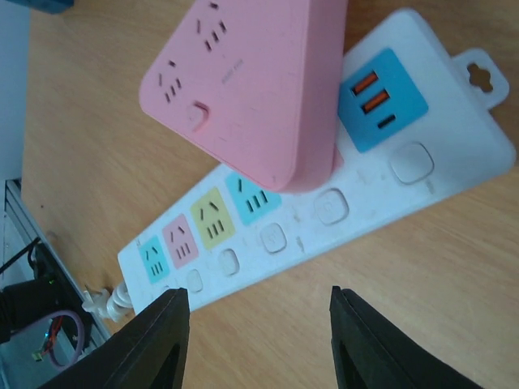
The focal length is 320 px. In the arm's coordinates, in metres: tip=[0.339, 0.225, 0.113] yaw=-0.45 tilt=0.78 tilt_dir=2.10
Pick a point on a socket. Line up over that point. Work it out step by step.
Socket: pixel (365, 202)
Going straight down, the gripper lands at: (378, 246)
Error right in the picture ≈ 0.005 m (as if seen from straight overhead; perspective puts the point's pixel left of the landing spot)
Error up in the picture ≈ 0.027 m
Picture right, in the arm's axes = (cos(yaw), sin(yaw)) = (cos(-0.45), sin(-0.45)) = (0.900, -0.435)
Picture up, in the arm's axes = (-sin(yaw), cos(yaw)) = (0.435, 0.900)
Move = error right · picture right + error up · picture up = 0.005 · (0.900, -0.435) + 0.027 · (0.435, 0.900) = (0.016, 0.022) m
Target = tip + move = (0.339, 0.225) + (0.016, 0.022) = (0.355, 0.247) m
Length of the move = √(0.016² + 0.022²) = 0.027 m
Lined up before the move (within 0.02 m)? 0.027 ≥ 0.02, so no
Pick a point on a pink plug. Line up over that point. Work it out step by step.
Pink plug: pixel (251, 81)
Going straight down, the gripper lands at: (378, 246)
Error right in the picture ≈ -0.036 m
Error up in the picture ≈ 0.081 m
Picture right, in the arm's axes = (cos(yaw), sin(yaw)) = (cos(-0.45), sin(-0.45)) = (0.900, -0.435)
Picture up, in the arm's axes = (-sin(yaw), cos(yaw)) = (0.435, 0.900)
Move = error right · picture right + error up · picture up = -0.036 · (0.900, -0.435) + 0.081 · (0.435, 0.900) = (0.003, 0.089) m
Target = tip + move = (0.339, 0.225) + (0.003, 0.089) = (0.342, 0.314) m
Length of the move = √(0.003² + 0.089²) = 0.089 m
Lined up before the move (within 0.02 m)? 0.089 ≥ 0.02, so no
